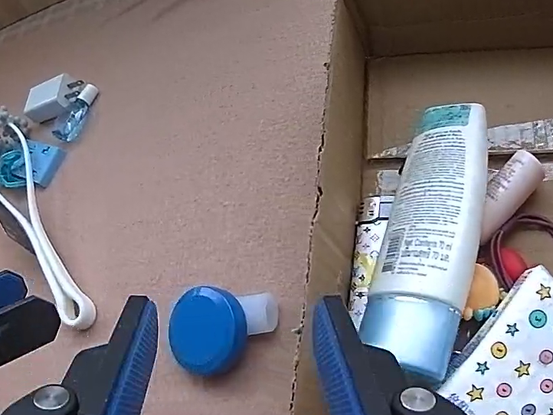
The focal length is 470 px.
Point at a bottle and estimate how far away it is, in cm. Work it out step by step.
Location: (205, 340)
Edge pixels: (216, 376), (227, 290)
Size in the image = √((227 - 216)² + (376 - 290)²) = 87 px
Actual size ≈ 4.7 cm
Depth = focal length × actual size / size in the image = 470 × 4.7 / 87 = 25.4 cm
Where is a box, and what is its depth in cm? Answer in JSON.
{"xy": [319, 252], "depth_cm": 19.9}
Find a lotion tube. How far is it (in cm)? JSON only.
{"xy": [434, 220], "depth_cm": 19.1}
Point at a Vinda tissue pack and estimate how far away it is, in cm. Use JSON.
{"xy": [530, 356], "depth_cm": 15.4}
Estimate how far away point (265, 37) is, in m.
0.356
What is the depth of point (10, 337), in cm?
15.2
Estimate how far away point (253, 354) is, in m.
0.249
